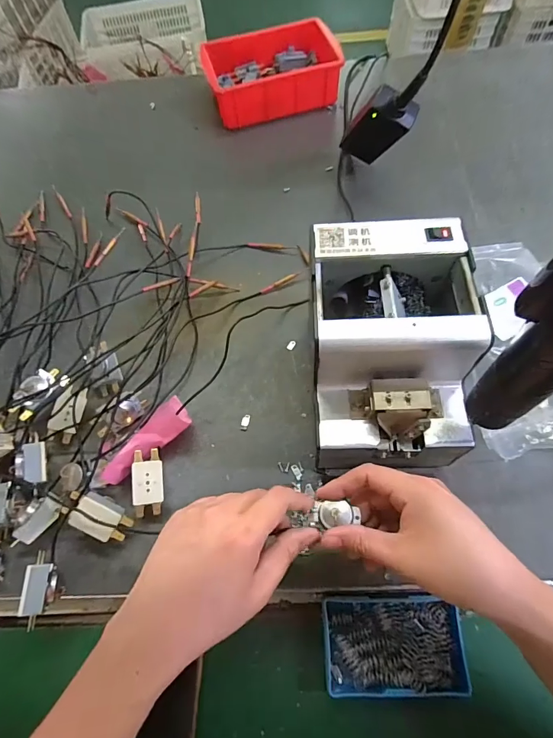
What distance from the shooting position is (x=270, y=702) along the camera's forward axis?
0.34 m

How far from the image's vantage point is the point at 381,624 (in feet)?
1.10

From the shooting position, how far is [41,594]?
12.84 inches

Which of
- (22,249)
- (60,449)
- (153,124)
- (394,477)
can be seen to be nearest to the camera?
(394,477)

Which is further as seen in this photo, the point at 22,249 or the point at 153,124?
the point at 153,124

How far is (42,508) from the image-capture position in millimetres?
357

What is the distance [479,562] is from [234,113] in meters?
0.64

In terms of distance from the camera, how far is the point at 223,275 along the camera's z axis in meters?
0.50

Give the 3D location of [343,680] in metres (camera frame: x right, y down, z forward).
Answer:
(0.057, 0.265, 0.330)

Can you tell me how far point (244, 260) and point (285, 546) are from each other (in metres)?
0.36

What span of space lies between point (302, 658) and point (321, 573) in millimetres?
73

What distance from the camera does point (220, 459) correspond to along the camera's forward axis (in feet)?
1.30

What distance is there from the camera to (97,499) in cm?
35.5

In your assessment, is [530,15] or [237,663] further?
[530,15]

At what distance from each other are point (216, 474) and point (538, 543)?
0.987 feet

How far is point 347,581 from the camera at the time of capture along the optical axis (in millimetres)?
342

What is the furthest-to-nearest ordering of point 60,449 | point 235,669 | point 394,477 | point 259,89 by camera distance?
point 259,89
point 60,449
point 235,669
point 394,477

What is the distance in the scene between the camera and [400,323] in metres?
0.28

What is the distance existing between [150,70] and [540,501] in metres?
1.60

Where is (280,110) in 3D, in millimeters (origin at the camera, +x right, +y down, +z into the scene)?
(7, -401, 603)

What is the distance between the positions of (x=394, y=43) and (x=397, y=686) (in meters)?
2.00

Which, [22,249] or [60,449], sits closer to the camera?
[60,449]

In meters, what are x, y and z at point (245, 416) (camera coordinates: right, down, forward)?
(-0.033, 0.051, 0.416)
